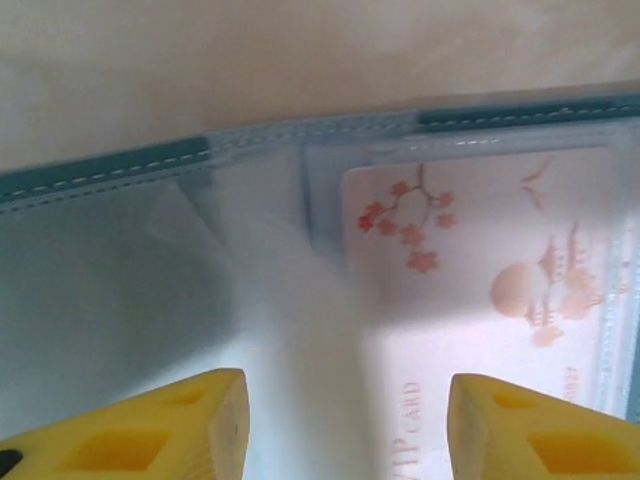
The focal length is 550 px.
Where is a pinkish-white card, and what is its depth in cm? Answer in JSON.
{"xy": [485, 257], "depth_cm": 11.9}
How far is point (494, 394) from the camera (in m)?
0.080
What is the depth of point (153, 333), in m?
0.118
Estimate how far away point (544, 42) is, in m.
0.108
